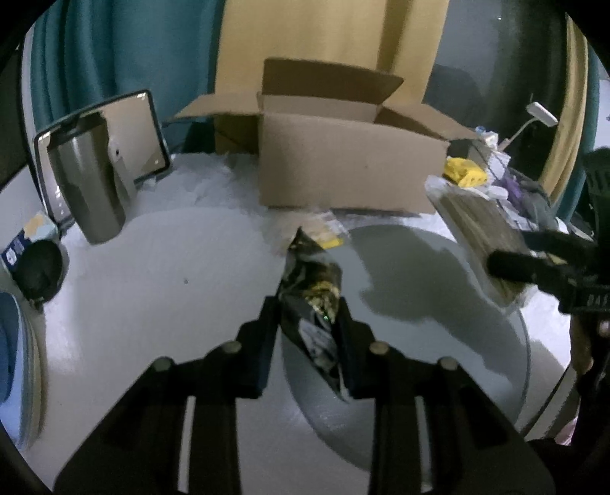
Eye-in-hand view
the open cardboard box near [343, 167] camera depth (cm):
27.1
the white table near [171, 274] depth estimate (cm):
20.9
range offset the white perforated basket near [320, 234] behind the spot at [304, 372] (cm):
Not visible.
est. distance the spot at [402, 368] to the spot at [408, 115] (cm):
44.9
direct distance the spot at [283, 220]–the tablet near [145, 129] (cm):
31.0
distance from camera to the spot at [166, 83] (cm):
30.5
